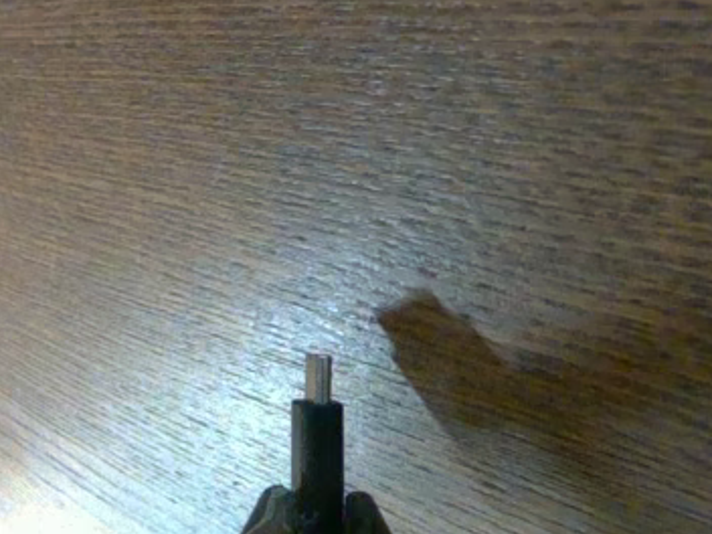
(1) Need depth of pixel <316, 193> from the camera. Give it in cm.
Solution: That's 10.2 centimetres.
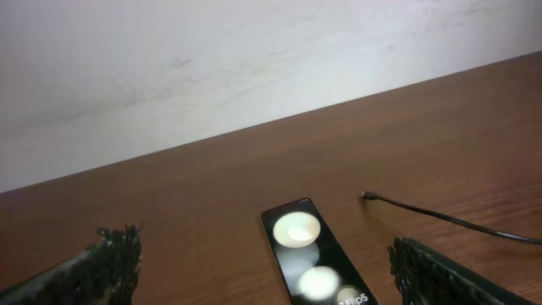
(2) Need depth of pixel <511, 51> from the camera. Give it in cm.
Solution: That's 67.0 centimetres.
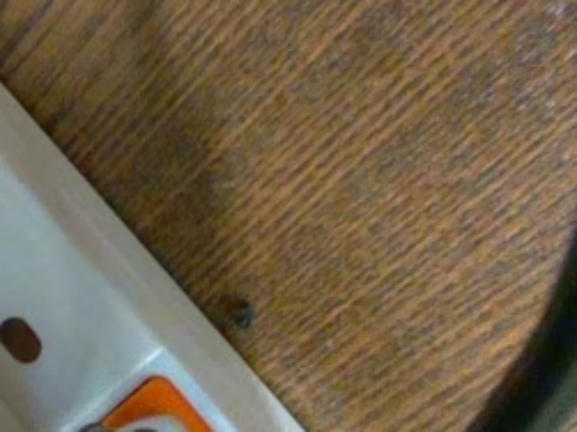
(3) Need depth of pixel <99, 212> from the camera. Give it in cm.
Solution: That's 11.2 centimetres.
